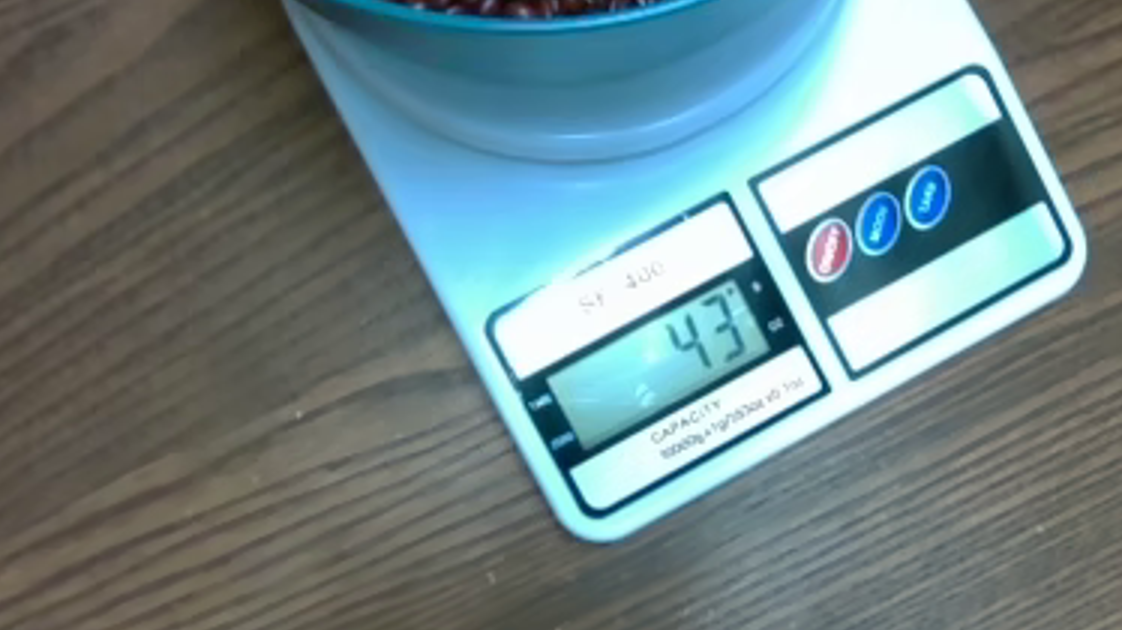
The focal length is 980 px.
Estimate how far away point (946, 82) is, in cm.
24.2
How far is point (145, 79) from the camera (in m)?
0.25
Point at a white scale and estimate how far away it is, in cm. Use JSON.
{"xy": [721, 238], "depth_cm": 23.6}
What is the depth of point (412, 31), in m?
0.16
